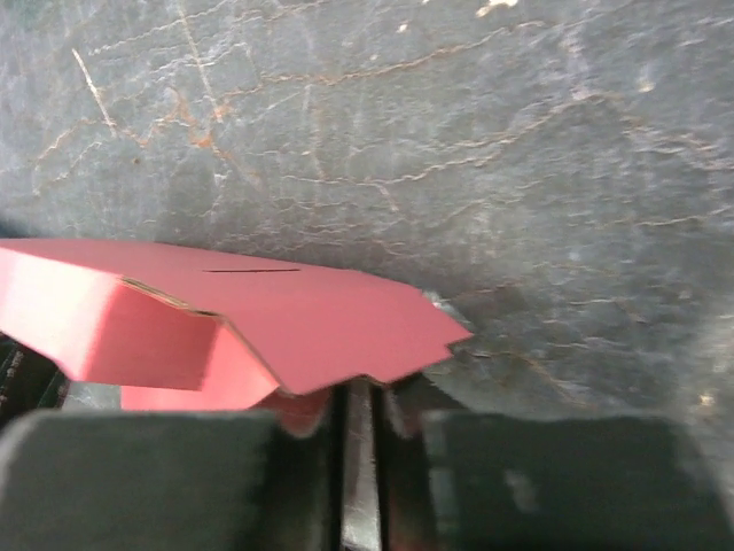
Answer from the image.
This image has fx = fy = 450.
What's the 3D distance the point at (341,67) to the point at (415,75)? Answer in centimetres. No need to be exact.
3 centimetres
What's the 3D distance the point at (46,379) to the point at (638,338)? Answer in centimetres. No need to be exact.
23 centimetres
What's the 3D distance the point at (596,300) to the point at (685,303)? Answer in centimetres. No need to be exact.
2 centimetres
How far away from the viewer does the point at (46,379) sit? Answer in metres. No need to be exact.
0.19 metres
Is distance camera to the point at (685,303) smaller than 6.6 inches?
Yes
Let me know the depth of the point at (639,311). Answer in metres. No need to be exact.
0.11 metres
